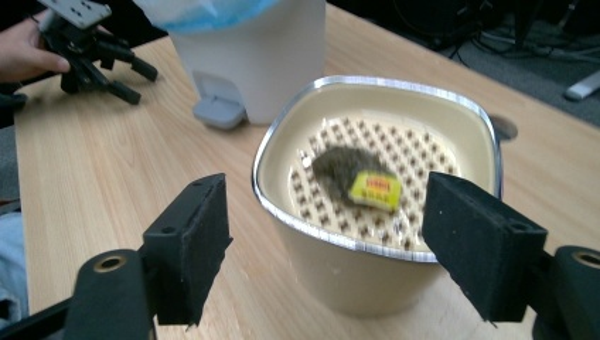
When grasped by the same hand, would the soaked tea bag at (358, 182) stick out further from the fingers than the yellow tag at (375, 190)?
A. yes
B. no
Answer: A.
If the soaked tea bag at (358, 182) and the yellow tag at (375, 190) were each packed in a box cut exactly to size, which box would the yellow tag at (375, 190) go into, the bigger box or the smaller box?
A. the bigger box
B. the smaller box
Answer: B.
